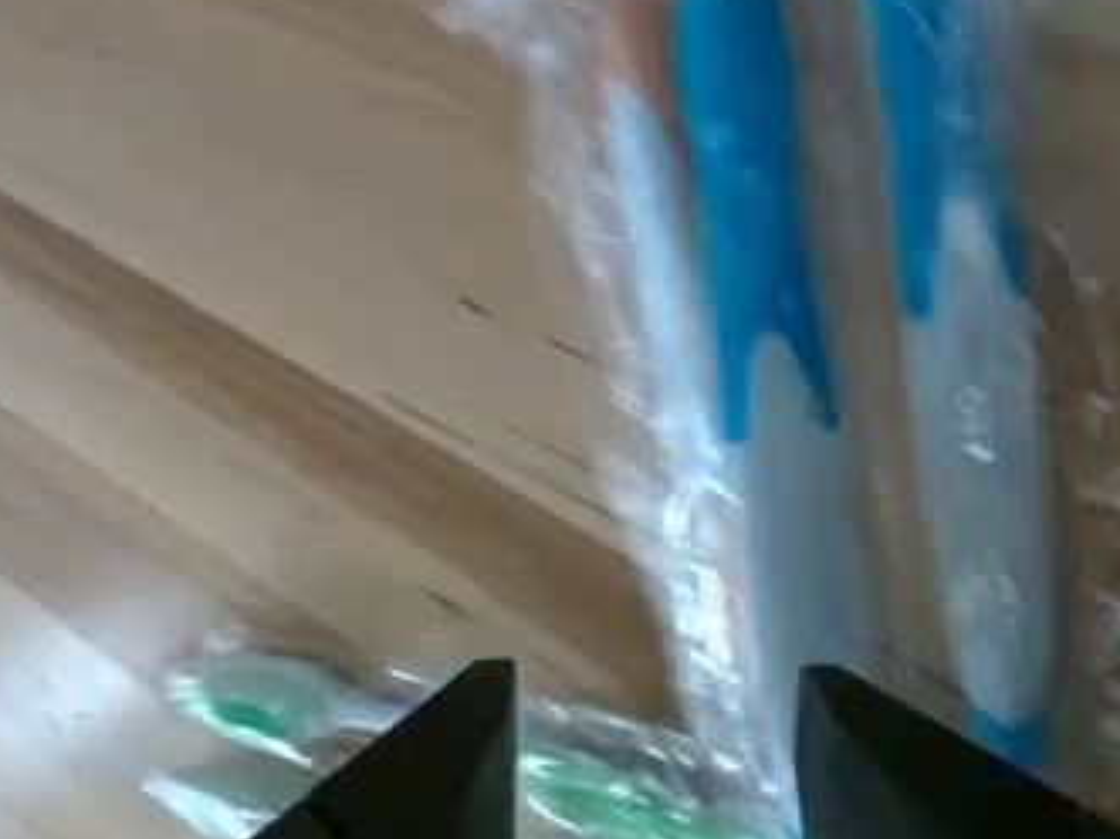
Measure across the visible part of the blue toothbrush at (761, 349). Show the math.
Real size ≈ 1.3 cm
Edge pixels: (717, 355), (824, 343)
Size in the image = √((824 - 717)² + (355 - 343)²) = 108 px
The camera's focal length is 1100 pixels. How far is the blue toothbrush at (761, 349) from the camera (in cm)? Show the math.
Depth = focal length × real size / size in the image = 1100 × 1.3 / 108 = 13.2 cm
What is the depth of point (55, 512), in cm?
23.0
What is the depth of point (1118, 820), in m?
0.135
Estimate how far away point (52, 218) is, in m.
0.202
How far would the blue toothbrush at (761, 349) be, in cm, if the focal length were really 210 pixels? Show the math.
Depth = focal length × real size / size in the image = 210 × 1.3 / 108 = 2.5 cm
